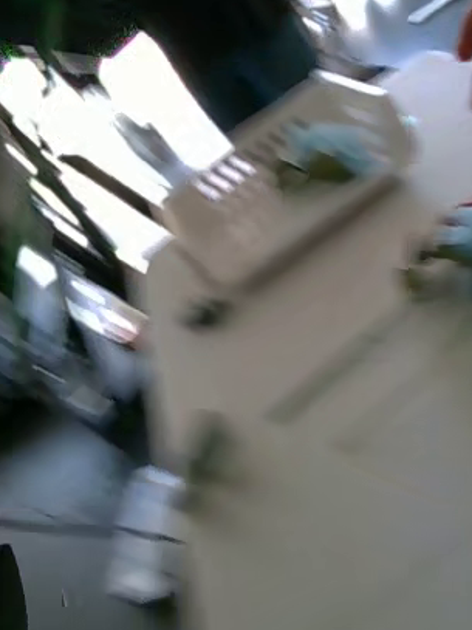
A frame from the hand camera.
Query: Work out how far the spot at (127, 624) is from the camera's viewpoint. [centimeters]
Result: Estimated at 163.7 centimeters.
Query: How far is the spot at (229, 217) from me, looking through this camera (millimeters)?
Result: 1058 millimeters or so.
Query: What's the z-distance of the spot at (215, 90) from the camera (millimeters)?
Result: Depth: 1449 millimeters.
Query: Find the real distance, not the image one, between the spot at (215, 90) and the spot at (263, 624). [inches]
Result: Roughly 48.6 inches in a straight line.
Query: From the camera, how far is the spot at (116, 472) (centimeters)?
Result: Approximately 212.4 centimeters.
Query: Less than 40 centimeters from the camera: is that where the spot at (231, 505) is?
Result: No
